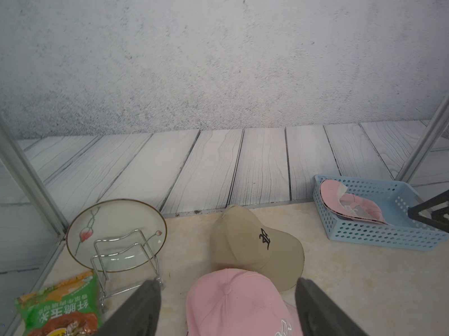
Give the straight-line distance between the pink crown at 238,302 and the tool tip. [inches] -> 9.6 inches.
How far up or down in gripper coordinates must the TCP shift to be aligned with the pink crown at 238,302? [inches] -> Down: 8.3 inches.
